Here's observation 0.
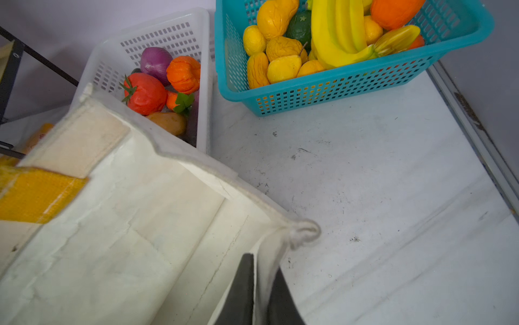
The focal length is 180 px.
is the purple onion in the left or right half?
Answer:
Left
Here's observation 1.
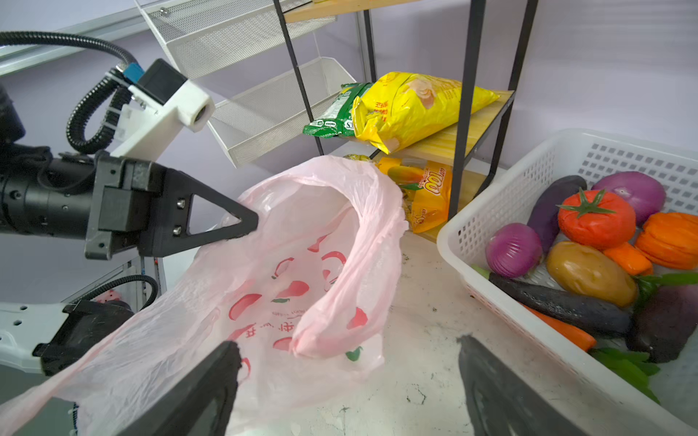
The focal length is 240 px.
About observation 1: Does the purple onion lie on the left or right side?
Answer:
Right
